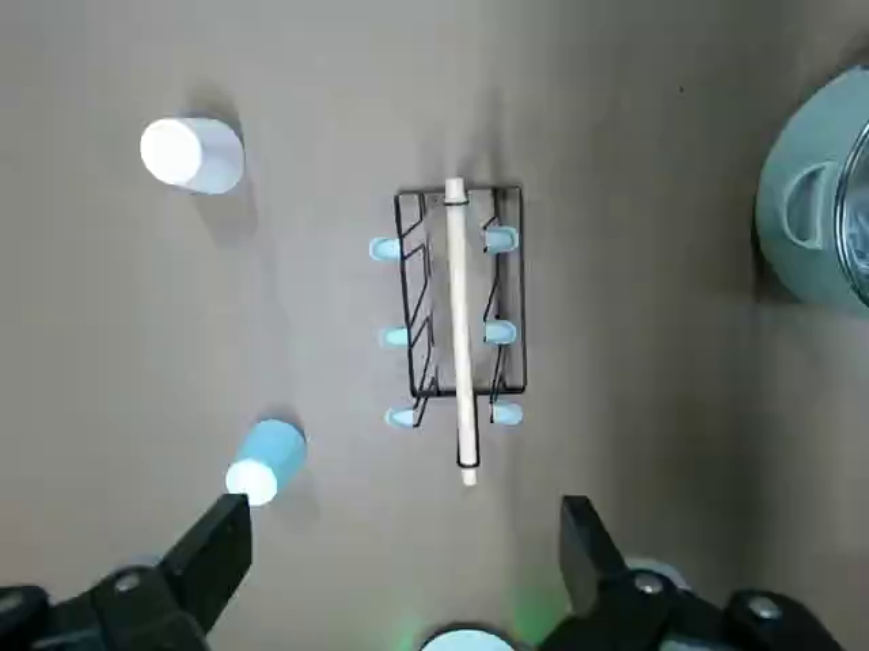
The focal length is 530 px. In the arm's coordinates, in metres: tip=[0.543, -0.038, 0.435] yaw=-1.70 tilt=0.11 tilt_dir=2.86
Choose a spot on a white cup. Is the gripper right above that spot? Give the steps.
White cup: pixel (194, 155)
Going straight down, the gripper lands at: (442, 286)
Gap right in the picture ≈ -0.222 m
Gap up in the picture ≈ 0.133 m
Picture right, in the arm's axes = (cos(yaw), sin(yaw)) = (cos(-1.70), sin(-1.70)) = (-0.129, -0.992)
Picture up, in the arm's axes = (-sin(yaw), cos(yaw)) = (0.992, -0.129)
Move = gap right × picture right + gap up × picture up = -0.222 × (-0.129, -0.992) + 0.133 × (0.992, -0.129) = (0.161, 0.203) m
Goal = tip + move = (0.543, -0.038) + (0.161, 0.203) = (0.704, 0.165) m
Length of the move = √(0.161² + 0.203²) = 0.259 m
Lined up (within 0.02 m)? 0.259 ≥ 0.02, so no
